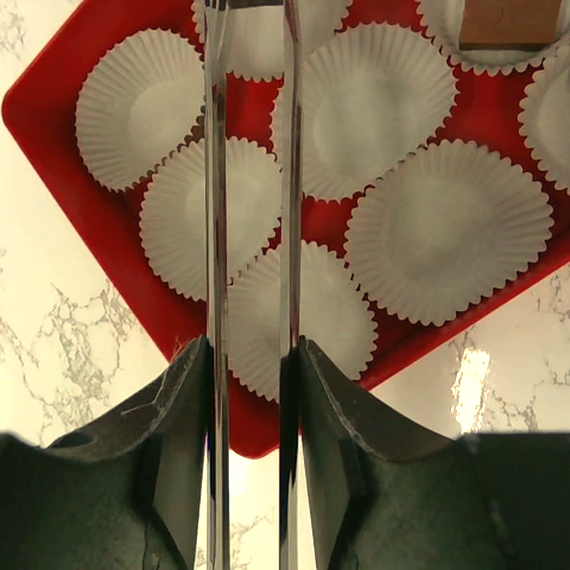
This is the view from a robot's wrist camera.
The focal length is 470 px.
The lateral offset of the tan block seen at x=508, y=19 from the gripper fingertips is 10 cm right.
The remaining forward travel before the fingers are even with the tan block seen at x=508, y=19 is 12 cm.
